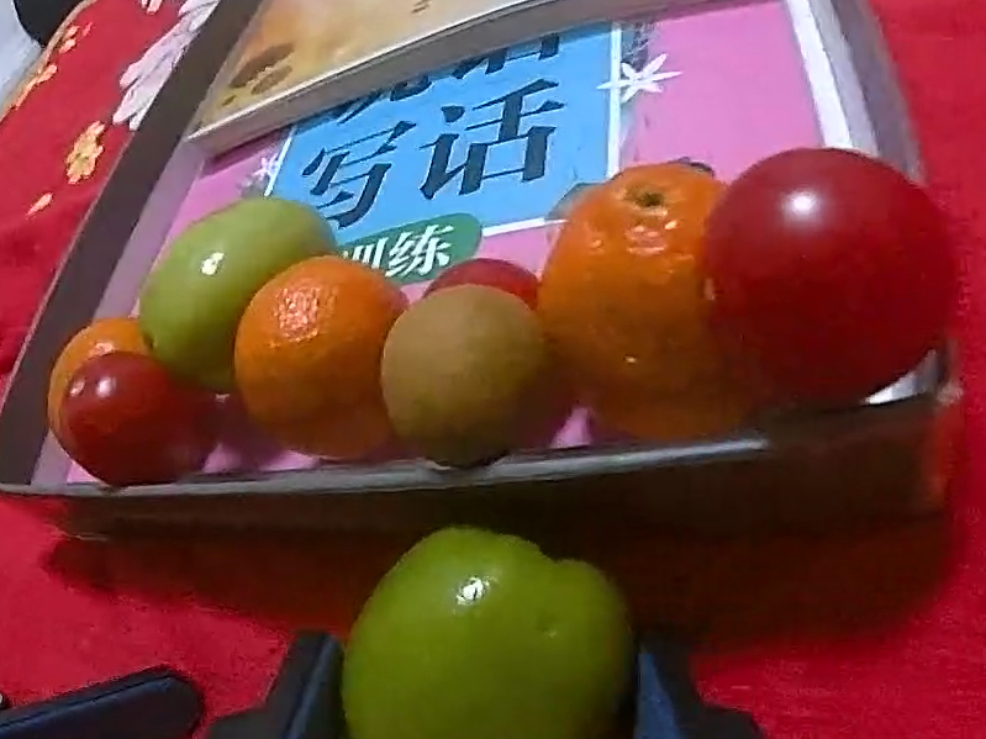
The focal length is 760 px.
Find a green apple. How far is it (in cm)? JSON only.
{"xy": [491, 654], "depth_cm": 9.8}
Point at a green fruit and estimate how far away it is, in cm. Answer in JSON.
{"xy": [196, 297], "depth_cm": 14.7}
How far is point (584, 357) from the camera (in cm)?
10.8
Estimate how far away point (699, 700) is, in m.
0.095
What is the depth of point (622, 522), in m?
0.112
